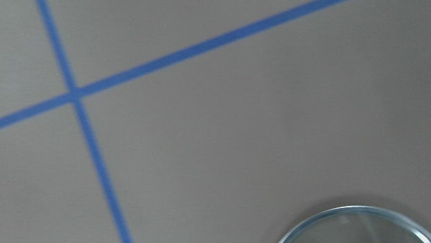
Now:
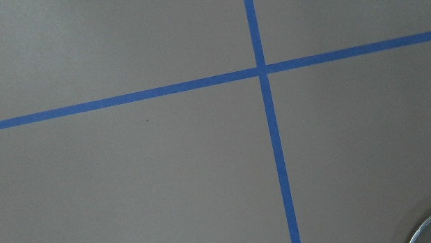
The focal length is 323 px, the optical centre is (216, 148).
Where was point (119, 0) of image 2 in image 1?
out of view
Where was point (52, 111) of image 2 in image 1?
out of view
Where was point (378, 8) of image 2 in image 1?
[247, 9]
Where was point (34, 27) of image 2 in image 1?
out of view
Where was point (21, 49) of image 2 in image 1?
out of view
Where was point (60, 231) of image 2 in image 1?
out of view
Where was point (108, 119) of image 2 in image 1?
out of view
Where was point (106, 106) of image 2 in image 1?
out of view
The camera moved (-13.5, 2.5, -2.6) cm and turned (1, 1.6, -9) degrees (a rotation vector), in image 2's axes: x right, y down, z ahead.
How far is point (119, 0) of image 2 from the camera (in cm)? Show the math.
Same point in image 1: out of view, so can't triangulate
Estimated depth ≈ 37.5 cm
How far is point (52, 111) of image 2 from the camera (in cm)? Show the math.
Same point in image 1: out of view, so can't triangulate
Estimated depth ≈ 38.0 cm
